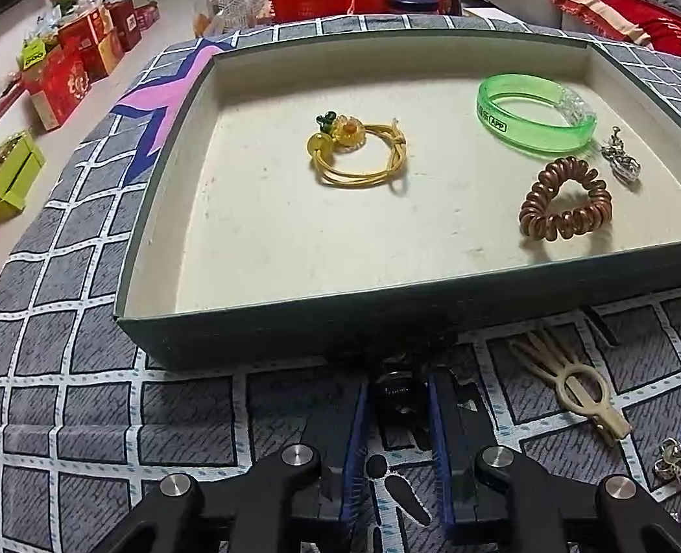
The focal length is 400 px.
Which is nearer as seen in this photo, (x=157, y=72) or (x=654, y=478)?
(x=654, y=478)

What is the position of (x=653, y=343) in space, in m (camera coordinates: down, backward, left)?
(0.027, -0.123, -0.124)

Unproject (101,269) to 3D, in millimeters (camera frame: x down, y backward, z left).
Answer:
(-4, -176, 121)

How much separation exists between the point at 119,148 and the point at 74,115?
6.498ft

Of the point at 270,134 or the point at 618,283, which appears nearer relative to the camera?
the point at 618,283

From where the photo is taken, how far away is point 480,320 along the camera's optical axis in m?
0.131

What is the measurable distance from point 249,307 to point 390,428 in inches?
2.25

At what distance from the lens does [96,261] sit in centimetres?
17.9

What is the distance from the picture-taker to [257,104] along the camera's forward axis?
0.248 metres

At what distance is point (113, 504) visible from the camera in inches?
4.30

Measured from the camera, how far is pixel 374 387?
0.395 feet

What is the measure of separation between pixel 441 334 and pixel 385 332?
19 mm

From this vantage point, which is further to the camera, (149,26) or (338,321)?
(149,26)

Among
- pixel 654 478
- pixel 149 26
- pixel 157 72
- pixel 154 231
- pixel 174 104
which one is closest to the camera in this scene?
pixel 654 478

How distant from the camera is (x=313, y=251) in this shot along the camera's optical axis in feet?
0.541

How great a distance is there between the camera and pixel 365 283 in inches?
5.99

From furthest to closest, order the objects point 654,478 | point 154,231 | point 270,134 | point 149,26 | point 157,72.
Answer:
1. point 149,26
2. point 157,72
3. point 270,134
4. point 154,231
5. point 654,478

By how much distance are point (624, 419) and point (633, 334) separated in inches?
1.69

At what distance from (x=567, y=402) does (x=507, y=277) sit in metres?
0.049

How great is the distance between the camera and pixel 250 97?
0.253 metres

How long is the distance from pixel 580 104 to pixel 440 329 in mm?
183

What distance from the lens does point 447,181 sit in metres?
0.182

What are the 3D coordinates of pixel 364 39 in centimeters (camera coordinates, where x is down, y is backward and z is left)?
(-16.1, -23.9, -1.1)
